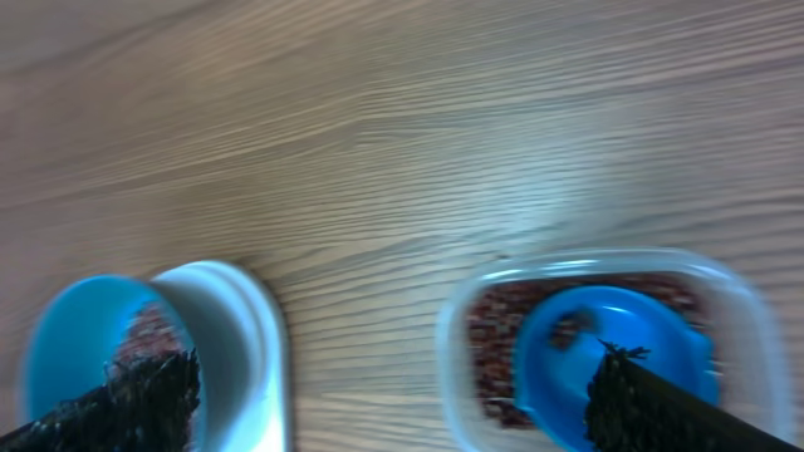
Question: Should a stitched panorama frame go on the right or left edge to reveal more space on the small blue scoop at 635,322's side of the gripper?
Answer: right

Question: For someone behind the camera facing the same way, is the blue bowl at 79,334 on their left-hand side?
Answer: yes

